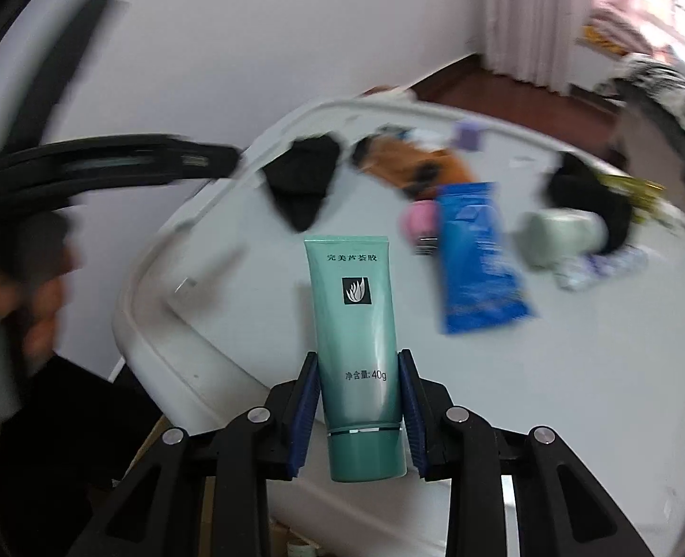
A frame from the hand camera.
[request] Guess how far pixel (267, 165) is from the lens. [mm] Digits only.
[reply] 275
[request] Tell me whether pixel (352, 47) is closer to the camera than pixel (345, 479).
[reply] No
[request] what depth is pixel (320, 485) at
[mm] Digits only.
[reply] 136
